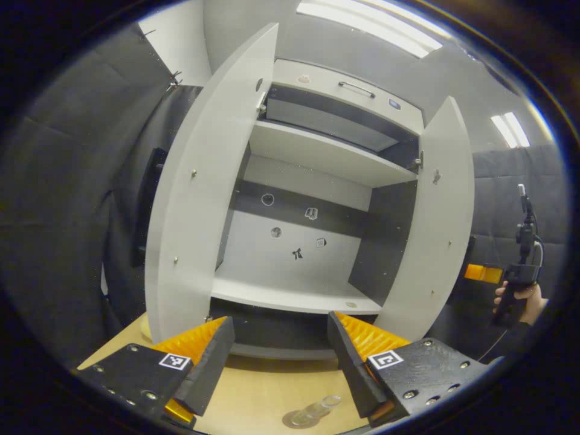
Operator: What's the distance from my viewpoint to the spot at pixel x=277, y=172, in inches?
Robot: That's 26.9 inches.
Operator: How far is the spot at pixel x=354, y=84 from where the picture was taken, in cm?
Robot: About 42.2 centimetres.
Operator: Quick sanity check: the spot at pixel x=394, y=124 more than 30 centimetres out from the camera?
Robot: yes
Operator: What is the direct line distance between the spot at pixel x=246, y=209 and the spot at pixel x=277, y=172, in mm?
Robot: Looks like 190 millimetres.
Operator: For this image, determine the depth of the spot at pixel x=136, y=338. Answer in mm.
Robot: Roughly 412 millimetres.
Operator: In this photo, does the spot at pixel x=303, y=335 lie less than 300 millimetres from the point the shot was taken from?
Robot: no
